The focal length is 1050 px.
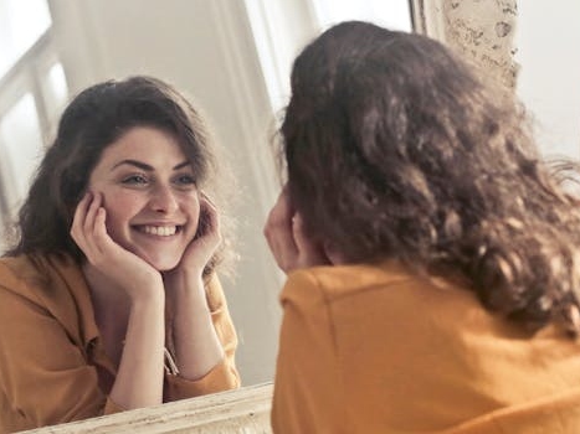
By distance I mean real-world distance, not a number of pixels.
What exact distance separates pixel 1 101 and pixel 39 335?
291 mm

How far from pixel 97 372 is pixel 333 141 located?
472 mm

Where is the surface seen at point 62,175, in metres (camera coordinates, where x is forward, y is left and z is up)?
(1.28, 0.28, 0.05)

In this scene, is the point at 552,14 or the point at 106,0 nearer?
the point at 106,0

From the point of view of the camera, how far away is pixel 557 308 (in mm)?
903

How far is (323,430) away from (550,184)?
32cm

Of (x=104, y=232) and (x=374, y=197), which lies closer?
(x=374, y=197)

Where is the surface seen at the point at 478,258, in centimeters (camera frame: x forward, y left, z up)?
(90, -16, -4)

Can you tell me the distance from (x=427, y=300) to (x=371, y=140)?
16cm

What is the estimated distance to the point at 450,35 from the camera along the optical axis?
1584mm

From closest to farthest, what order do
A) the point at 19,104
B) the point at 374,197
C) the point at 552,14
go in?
the point at 374,197
the point at 19,104
the point at 552,14

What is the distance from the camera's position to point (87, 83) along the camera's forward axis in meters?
1.30

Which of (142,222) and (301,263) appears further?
(142,222)

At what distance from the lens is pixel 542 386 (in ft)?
2.85

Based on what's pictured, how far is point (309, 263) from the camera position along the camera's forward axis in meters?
1.06

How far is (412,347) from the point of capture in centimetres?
87

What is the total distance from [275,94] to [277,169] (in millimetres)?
150

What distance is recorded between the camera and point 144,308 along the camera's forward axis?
1282 millimetres

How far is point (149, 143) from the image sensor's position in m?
1.31

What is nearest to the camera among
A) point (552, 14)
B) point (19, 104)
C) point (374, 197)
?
point (374, 197)

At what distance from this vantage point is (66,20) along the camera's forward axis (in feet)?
4.30

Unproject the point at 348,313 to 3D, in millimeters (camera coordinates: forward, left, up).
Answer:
(876, -48, -80)

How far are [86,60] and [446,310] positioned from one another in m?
0.65
